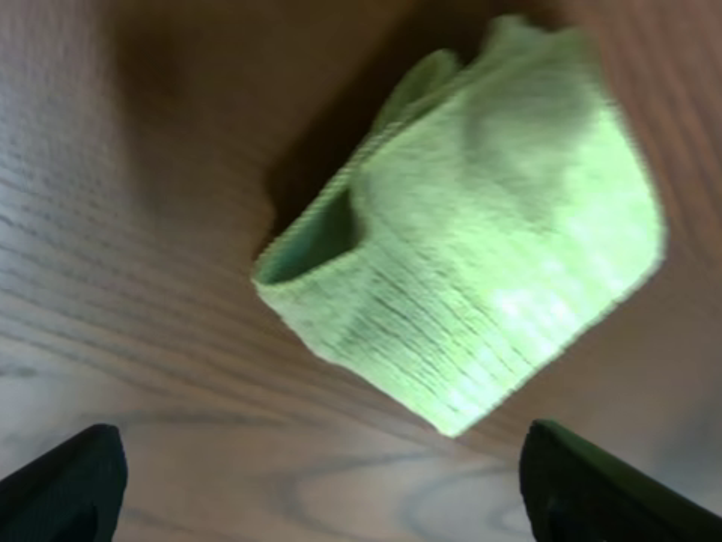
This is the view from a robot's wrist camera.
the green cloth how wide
0.115 m
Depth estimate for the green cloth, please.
0.168 m
